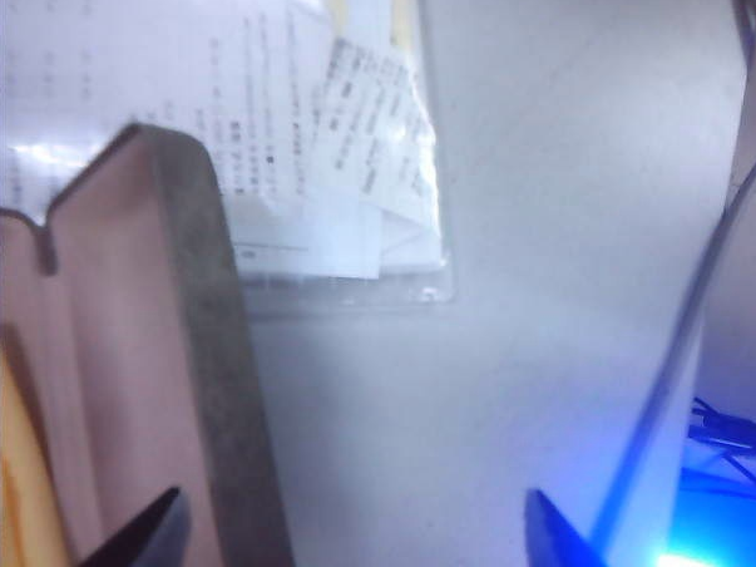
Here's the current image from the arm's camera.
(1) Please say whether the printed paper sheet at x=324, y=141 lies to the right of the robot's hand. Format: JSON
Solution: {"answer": false}
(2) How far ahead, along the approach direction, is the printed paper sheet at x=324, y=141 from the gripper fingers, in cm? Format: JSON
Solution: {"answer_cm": 11.3}
